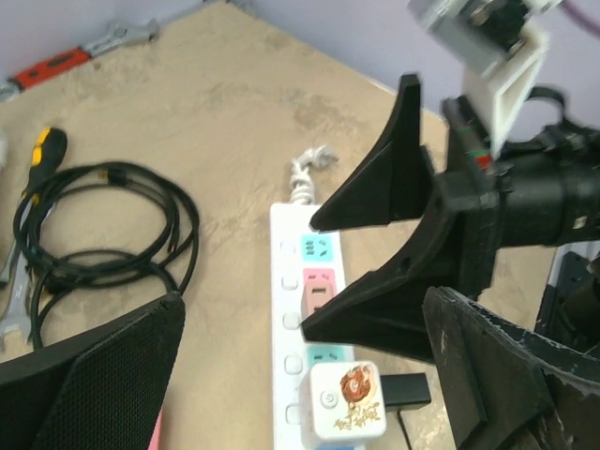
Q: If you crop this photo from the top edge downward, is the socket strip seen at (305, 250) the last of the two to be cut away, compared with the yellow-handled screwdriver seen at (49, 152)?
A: yes
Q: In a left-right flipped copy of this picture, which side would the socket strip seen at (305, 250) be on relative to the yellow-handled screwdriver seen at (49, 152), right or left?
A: left
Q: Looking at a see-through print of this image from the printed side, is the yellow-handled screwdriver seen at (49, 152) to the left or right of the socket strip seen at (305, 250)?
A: left
